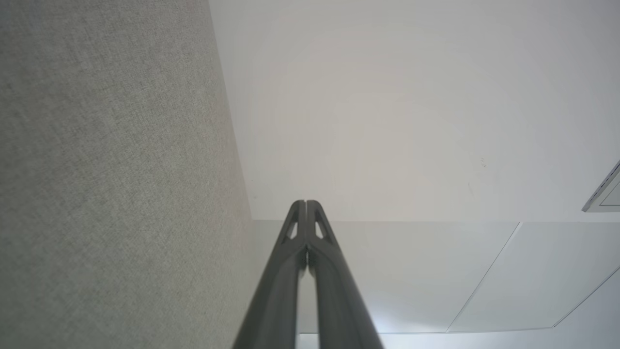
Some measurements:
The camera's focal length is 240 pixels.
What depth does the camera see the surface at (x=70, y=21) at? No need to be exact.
~0.12 m
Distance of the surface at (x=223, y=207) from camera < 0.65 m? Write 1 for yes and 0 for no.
1
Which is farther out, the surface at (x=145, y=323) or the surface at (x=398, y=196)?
the surface at (x=398, y=196)
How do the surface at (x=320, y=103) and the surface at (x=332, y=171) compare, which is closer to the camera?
the surface at (x=320, y=103)
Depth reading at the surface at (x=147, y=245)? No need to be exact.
~0.18 m
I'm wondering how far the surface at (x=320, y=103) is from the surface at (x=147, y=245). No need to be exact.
~0.47 m
